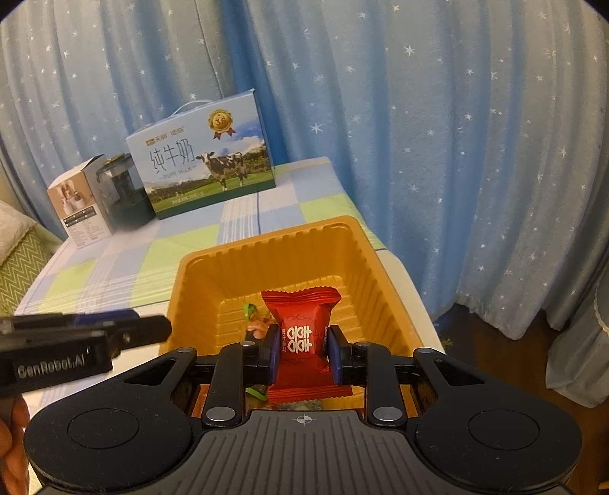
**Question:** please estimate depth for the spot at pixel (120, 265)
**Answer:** It's about 46.5 cm away.

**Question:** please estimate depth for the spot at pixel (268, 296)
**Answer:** It's about 14.6 cm away.

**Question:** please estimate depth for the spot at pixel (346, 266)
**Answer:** It's about 33.3 cm away.

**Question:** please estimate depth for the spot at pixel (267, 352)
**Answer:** It's about 9.9 cm away.

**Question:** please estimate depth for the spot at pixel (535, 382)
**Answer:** It's about 77.8 cm away.

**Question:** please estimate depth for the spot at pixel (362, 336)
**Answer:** It's about 27.8 cm away.

